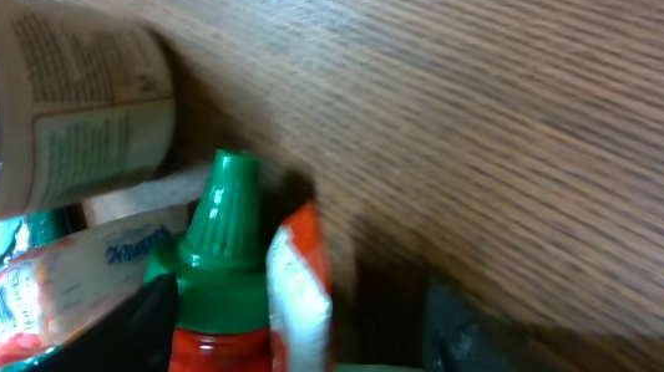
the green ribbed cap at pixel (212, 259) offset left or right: Left: 0.8 inches.
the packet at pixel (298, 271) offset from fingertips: Right: 0.0 inches, up: 0.5 inches, back: 0.3 inches.
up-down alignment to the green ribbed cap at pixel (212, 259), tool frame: Up: 0.2 inches.
